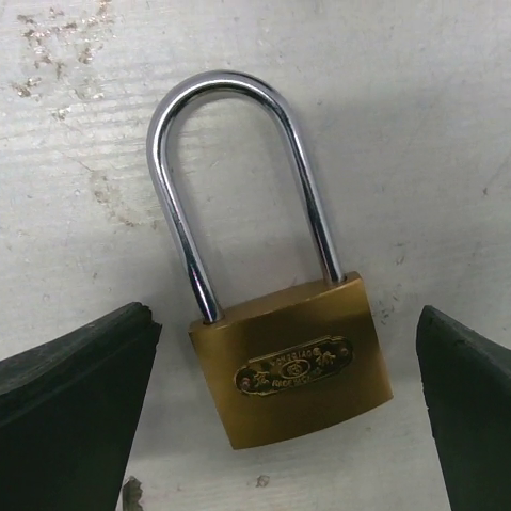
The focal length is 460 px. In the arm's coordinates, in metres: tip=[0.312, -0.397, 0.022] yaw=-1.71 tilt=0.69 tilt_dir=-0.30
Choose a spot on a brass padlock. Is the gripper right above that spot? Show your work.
Brass padlock: pixel (288, 351)
Going straight down, the gripper lands at: (281, 312)
Error right in the image ≈ 0.002 m
Error up in the image ≈ -0.012 m
Image right, in the arm's axes = (cos(yaw), sin(yaw)) = (cos(-1.71), sin(-1.71)) = (-0.139, -0.990)
Image up, in the arm's axes = (-sin(yaw), cos(yaw)) = (0.990, -0.139)
Move = error right × image right + error up × image up = 0.002 × (-0.139, -0.990) + (-0.012) × (0.990, -0.139) = (-0.012, 0.000) m
New position = tip + move = (0.312, -0.397) + (-0.012, 0.000) = (0.300, -0.397) m
Distance to move = √((-0.012)² + 0.000²) = 0.012 m
Lined up (within 0.02 m)? 0.012 < 0.02, so yes
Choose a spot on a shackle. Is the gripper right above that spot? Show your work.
Shackle: pixel (213, 81)
Going straight down, the gripper lands at: (281, 312)
Error right in the image ≈ -0.019 m
Error up in the image ≈ 0.071 m
Image right, in the arm's axes = (cos(yaw), sin(yaw)) = (cos(-1.71), sin(-1.71)) = (-0.139, -0.990)
Image up, in the arm's axes = (-sin(yaw), cos(yaw)) = (0.990, -0.139)
Move = error right × image right + error up × image up = -0.019 × (-0.139, -0.990) + 0.071 × (0.990, -0.139) = (0.073, 0.009) m
New position = tip + move = (0.312, -0.397) + (0.073, 0.009) = (0.385, -0.388) m
Distance to move = √(0.073² + 0.009²) = 0.074 m
Lined up (within 0.02 m)? 0.074 ≥ 0.02, so no
